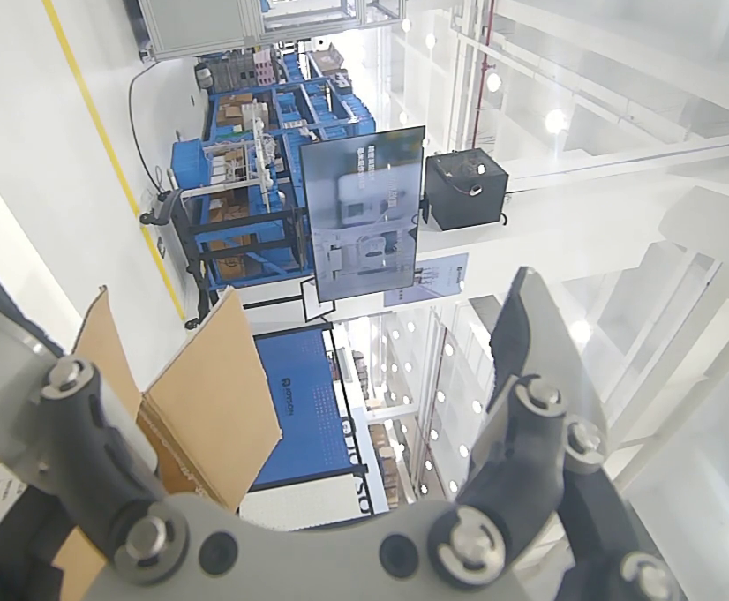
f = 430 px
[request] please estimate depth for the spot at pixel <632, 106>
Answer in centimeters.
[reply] Close to 611.5 cm.
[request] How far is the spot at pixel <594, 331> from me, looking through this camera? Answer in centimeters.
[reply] Roughly 753.7 cm.
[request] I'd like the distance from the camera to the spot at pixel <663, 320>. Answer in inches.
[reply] About 252.5 in.
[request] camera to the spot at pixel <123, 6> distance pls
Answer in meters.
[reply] Around 2.465 m.
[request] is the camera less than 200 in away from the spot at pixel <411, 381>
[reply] no
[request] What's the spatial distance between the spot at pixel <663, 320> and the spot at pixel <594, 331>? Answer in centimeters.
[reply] Just about 121.4 cm.
